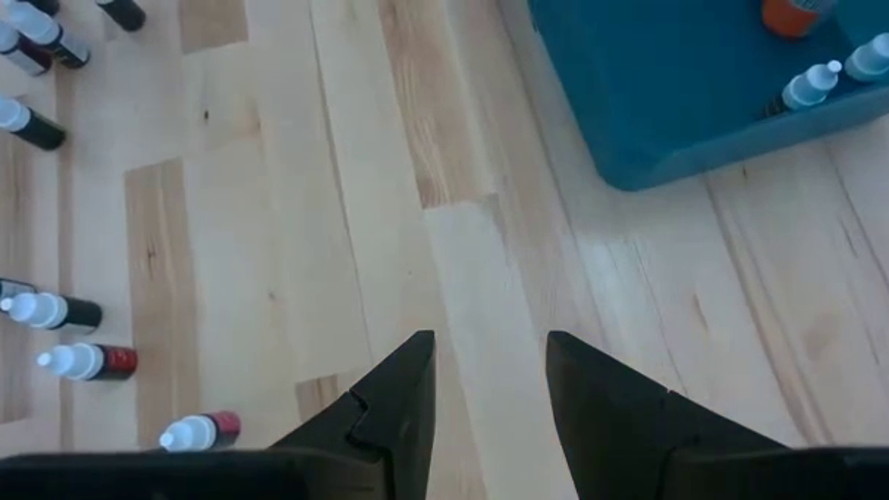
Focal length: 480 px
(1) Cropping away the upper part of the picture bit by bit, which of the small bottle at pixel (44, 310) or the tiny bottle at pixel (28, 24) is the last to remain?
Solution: the small bottle
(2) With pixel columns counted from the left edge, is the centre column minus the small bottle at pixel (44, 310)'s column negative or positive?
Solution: positive
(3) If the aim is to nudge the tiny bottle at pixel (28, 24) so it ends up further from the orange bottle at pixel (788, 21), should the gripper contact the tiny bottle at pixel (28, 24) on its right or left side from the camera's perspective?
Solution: right
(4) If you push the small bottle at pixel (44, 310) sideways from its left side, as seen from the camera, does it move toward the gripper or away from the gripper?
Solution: toward the gripper
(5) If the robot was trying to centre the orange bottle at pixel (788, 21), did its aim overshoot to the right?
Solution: no
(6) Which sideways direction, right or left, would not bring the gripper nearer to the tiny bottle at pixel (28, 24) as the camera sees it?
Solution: right
